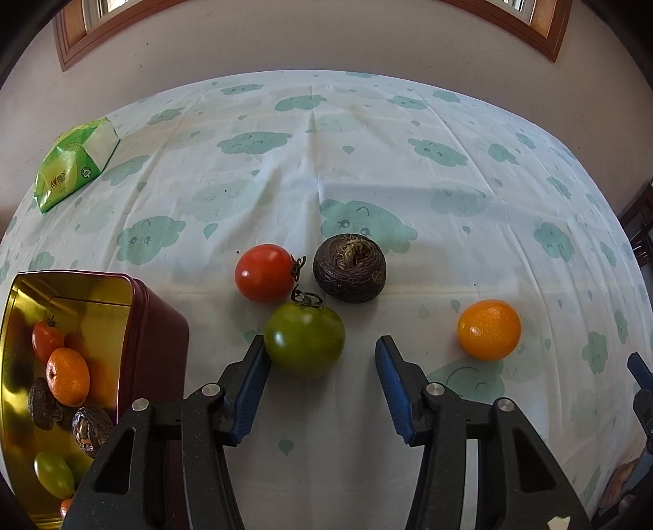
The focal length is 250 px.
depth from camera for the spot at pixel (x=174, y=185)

approx. 17.9 cm

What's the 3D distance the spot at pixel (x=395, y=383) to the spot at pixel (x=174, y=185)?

approx. 21.8 cm

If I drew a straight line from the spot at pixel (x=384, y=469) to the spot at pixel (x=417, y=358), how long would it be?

approx. 6.2 cm

